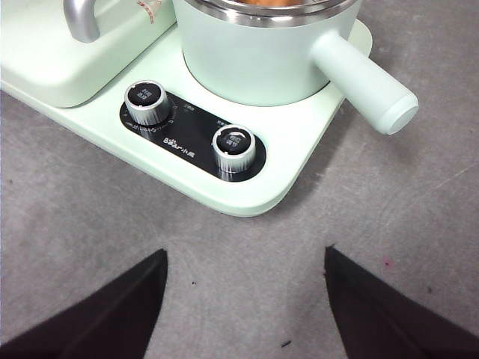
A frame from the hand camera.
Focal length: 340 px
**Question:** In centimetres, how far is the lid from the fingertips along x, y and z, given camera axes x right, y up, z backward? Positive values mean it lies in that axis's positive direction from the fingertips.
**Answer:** (0.2, 14.0, -10.3)

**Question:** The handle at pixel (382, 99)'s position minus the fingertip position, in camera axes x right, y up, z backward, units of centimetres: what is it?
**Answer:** (8.7, 8.1, -9.7)

